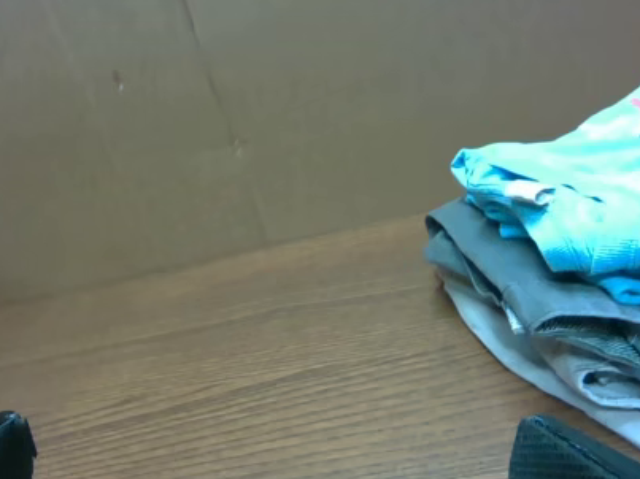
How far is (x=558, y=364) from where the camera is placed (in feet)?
1.011

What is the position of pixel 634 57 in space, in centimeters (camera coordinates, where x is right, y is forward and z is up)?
(31.5, 55.1, 18.3)

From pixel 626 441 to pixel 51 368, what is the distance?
19.50 inches

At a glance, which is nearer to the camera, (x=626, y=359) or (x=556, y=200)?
(x=626, y=359)

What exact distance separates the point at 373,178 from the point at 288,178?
9.9 centimetres

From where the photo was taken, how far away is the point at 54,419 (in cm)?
42.8

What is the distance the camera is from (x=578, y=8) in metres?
0.529

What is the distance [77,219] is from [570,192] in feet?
1.811

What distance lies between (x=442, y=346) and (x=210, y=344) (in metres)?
0.212

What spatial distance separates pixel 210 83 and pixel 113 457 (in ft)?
1.260

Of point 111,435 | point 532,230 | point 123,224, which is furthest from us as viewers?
point 123,224

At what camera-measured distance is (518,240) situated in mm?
346

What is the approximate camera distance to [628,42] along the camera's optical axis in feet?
1.785

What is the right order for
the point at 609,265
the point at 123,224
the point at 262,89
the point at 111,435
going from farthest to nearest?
the point at 123,224 > the point at 262,89 > the point at 111,435 > the point at 609,265

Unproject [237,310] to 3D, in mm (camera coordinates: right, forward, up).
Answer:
(-86, 526, -73)

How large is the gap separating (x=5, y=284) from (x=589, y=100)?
0.755 meters

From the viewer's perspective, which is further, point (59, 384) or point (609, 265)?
point (59, 384)

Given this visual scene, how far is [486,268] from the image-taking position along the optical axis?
1.112 feet

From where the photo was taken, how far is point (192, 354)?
47.1 centimetres

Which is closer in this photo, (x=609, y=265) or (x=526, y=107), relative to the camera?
(x=609, y=265)

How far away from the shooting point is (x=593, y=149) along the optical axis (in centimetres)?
37.4

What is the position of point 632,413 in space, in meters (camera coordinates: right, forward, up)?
(0.168, 0.291, -0.094)

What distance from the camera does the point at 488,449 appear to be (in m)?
0.308
